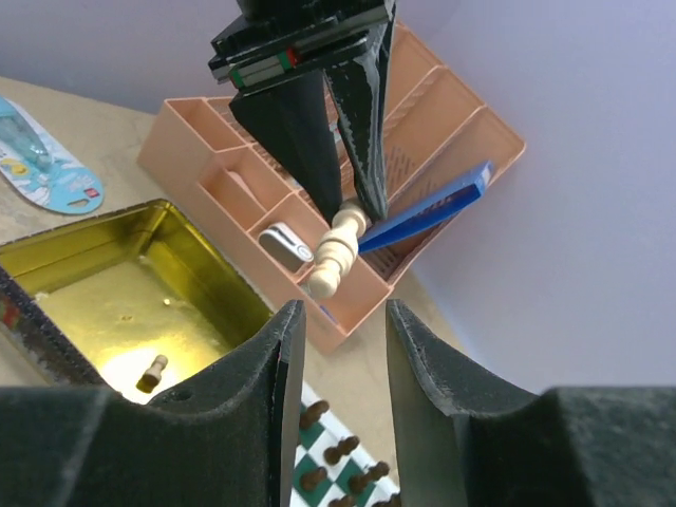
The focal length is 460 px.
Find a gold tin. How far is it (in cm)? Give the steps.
Position in the image: (112, 293)
Edges: (41, 369), (192, 227)
Span in pixels = √((192 − 41)² + (369 − 227)²) = 207 px
True span ≈ 18.0 cm
Distance = focal length × true span / span in pixels = 460 × 18.0 / 207 = 40.0 cm
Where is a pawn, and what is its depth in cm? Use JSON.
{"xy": [333, 453], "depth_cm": 43.0}
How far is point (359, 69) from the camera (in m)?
0.18
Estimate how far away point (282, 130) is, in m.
0.20
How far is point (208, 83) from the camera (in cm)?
65.9
